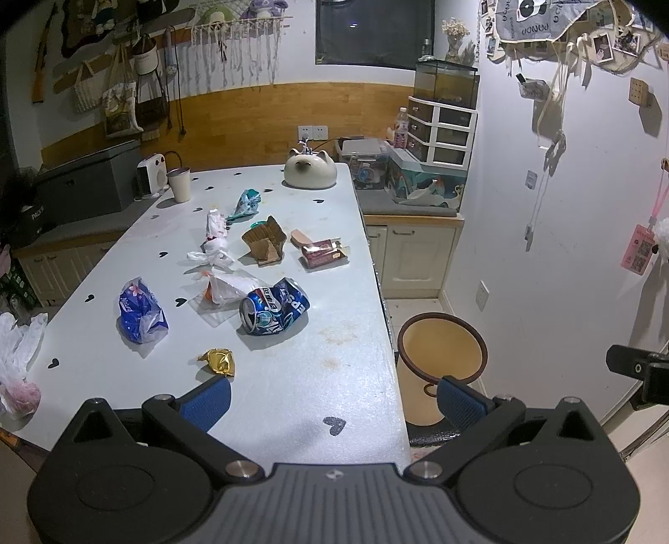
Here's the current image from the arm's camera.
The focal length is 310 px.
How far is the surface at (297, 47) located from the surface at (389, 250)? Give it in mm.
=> Around 1266 millimetres.
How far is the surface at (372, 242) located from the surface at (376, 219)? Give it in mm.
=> Around 125 millimetres.
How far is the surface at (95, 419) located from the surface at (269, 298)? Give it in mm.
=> Around 422 millimetres.
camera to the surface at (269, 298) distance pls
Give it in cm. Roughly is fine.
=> I'd estimate 49 centimetres.
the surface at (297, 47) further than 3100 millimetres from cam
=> No.
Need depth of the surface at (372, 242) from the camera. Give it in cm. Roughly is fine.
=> 144 centimetres, roughly.
